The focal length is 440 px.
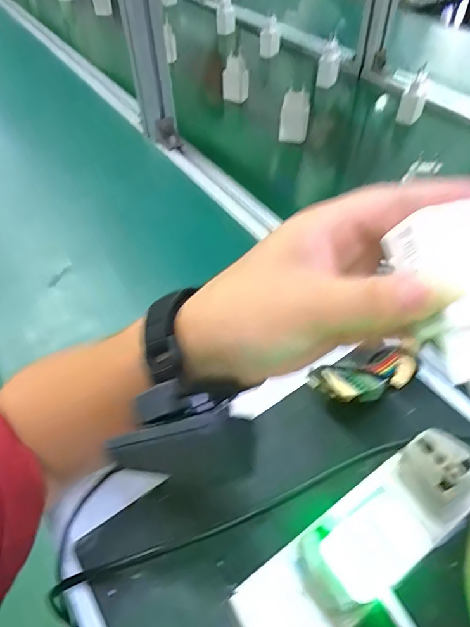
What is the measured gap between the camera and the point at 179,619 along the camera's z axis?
10.55 inches

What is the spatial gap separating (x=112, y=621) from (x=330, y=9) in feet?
4.78

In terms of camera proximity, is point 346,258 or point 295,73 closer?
point 346,258

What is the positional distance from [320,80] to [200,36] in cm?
73.2

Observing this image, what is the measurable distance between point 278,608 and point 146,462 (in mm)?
125

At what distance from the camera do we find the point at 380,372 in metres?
0.36

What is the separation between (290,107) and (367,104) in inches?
12.16

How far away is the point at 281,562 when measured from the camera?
0.26 m

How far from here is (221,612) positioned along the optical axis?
26.7cm

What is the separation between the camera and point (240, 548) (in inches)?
11.47

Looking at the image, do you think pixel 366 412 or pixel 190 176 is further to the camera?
pixel 190 176

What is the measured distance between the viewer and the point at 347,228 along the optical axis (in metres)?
0.18

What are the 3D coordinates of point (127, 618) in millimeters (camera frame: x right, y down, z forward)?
(-66, 188, 270)

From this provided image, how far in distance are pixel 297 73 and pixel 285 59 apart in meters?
0.04

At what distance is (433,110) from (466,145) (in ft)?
0.28

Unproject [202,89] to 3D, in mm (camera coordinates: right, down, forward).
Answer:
(-113, -774, 1515)

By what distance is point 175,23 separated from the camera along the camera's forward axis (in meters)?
1.21

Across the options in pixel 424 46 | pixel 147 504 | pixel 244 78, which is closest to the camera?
pixel 147 504

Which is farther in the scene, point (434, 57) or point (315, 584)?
point (434, 57)

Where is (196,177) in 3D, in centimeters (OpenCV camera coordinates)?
(-5.8, -20.7, 66.3)

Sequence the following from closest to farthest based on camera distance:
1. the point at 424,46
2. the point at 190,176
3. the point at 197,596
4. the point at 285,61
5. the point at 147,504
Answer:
the point at 197,596 → the point at 147,504 → the point at 190,176 → the point at 285,61 → the point at 424,46

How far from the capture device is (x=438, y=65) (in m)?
1.43

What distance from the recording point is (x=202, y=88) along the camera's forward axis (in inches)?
59.40
